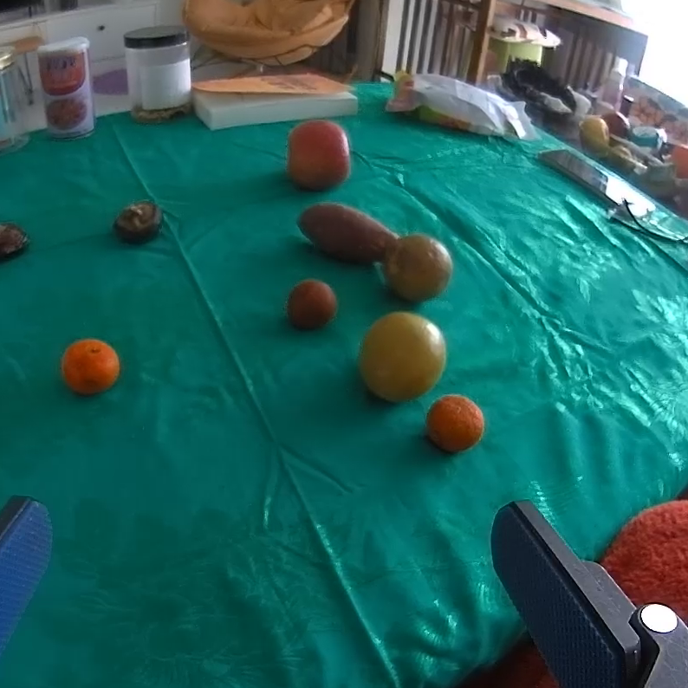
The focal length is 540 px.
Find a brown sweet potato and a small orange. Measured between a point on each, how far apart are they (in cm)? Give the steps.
Brown sweet potato: at (349, 236), depth: about 39.1 cm
Small orange: at (89, 360), depth: about 29.2 cm
Offset in the image plane: about 18.6 cm
Depth offset = 39.1 - 29.2 = 9.9 cm
Straight-line distance = sqrt(offset in the image plane^2 + depth offset^2) = sqrt(18.6^2 + 9.9^2) = 21.1 cm
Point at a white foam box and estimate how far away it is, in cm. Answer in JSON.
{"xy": [219, 110], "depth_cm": 59.9}
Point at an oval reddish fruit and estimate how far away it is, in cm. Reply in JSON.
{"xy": [320, 153], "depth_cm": 45.5}
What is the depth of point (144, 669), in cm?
19.4
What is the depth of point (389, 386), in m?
0.29
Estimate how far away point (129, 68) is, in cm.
59.1
